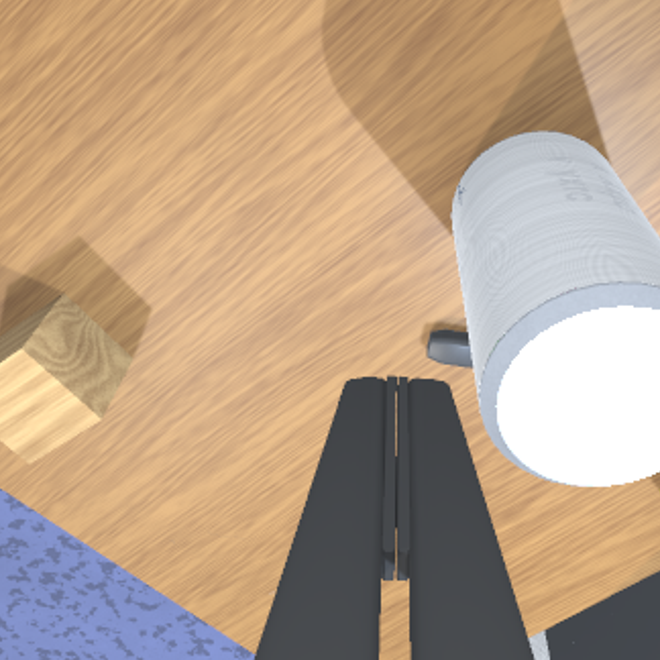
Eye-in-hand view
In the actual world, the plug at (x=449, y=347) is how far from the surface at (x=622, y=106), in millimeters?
About 119 mm apart.
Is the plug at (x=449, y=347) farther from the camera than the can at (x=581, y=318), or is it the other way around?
My answer is the plug.
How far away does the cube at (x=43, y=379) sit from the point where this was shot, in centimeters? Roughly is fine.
The cube at (x=43, y=379) sits about 30 cm away.
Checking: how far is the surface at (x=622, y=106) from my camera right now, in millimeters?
About 266 mm.
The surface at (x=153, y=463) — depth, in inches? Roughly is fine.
Its depth is about 15 in.
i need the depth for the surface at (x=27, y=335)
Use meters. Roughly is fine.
It's roughly 0.31 m from the lens.
